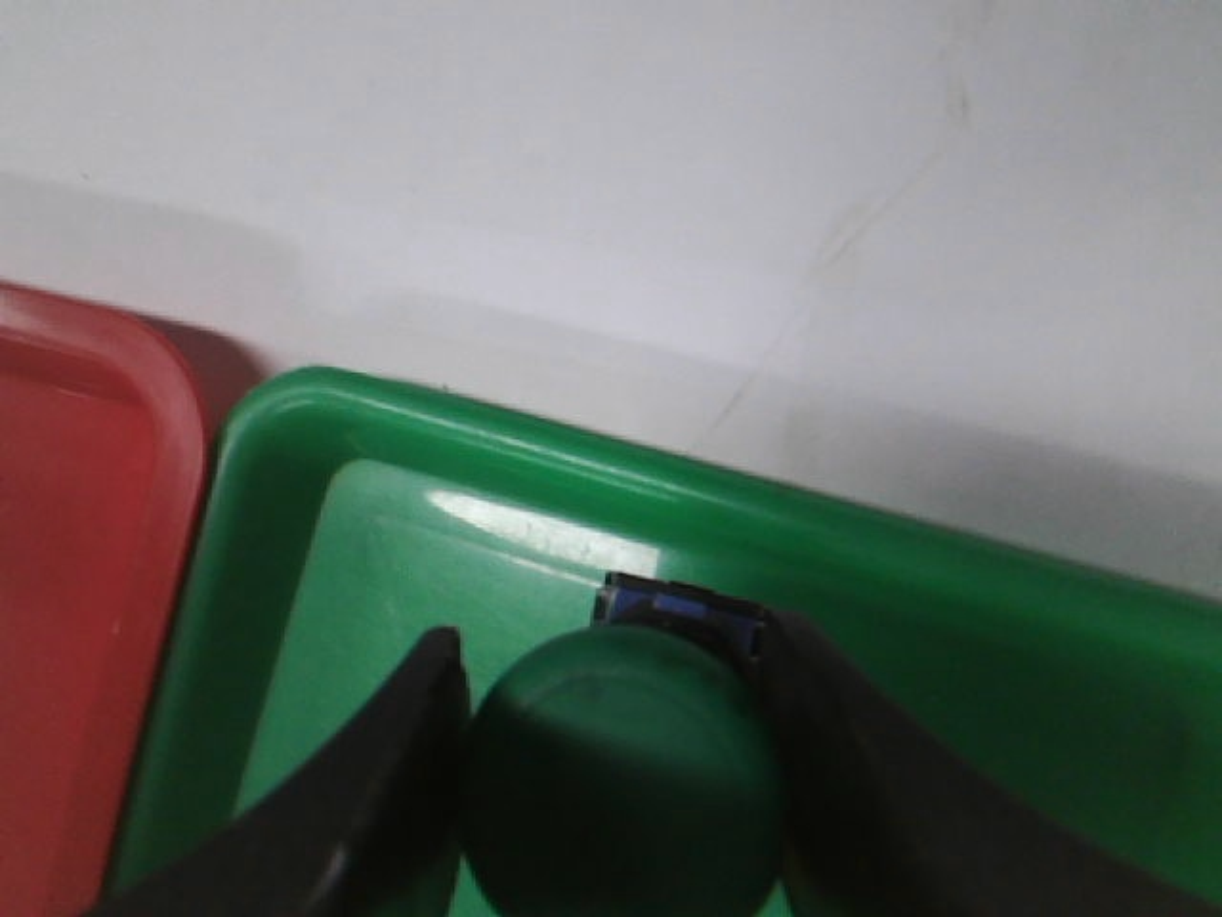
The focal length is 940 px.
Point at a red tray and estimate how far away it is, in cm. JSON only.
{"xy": [100, 405], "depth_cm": 26.0}
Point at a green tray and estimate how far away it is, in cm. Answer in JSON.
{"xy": [384, 511], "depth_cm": 24.4}
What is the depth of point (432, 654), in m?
0.104
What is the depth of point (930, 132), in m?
0.227
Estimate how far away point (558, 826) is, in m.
0.102
